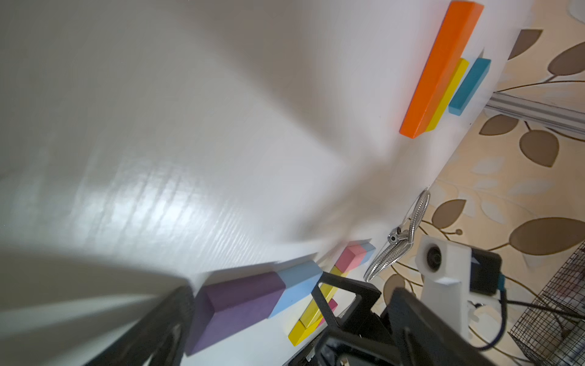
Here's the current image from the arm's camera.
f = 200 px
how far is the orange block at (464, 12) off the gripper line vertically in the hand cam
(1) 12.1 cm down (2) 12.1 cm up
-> 2
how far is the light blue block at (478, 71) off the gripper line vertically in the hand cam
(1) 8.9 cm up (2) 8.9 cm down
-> 1
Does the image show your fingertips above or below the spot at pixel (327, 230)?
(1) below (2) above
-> 1
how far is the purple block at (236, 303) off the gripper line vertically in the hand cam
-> 1.1 cm down
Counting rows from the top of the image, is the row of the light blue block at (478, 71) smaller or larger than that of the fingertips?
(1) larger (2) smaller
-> 2
